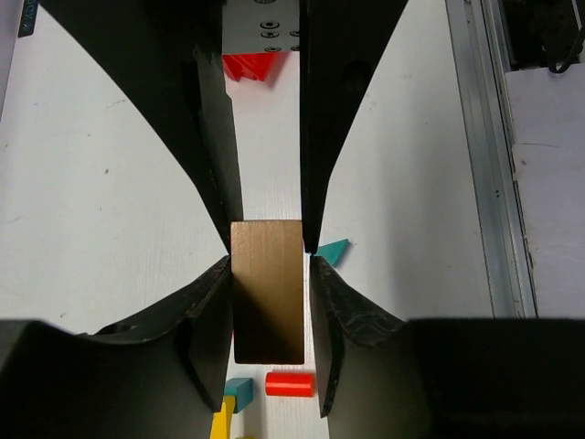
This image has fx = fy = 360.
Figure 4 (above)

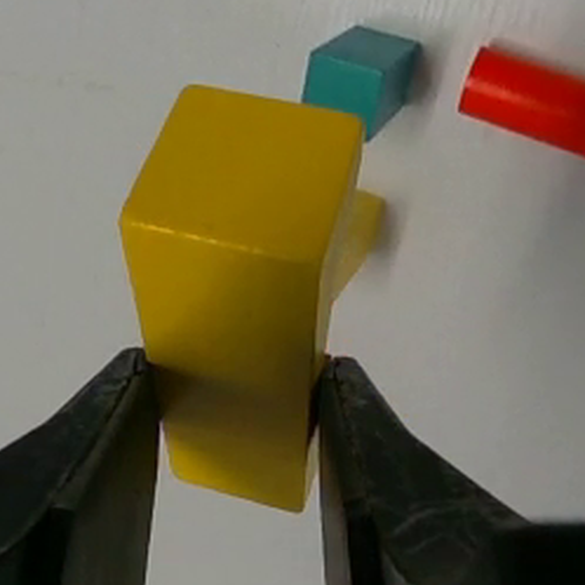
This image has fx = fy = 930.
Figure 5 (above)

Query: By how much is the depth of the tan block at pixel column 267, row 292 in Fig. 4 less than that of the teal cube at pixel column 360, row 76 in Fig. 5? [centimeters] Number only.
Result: 17.1
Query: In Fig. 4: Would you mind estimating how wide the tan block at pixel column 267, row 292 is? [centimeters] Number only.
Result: 2.4
